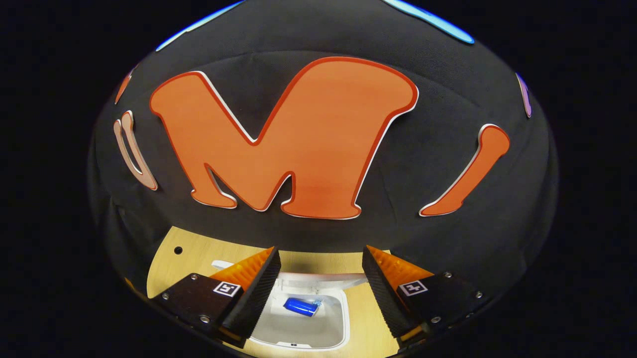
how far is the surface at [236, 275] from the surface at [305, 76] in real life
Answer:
About 20.8 cm.
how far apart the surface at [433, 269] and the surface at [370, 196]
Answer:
About 62.1 cm.
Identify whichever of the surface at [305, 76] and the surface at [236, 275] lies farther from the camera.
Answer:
The surface at [305, 76].
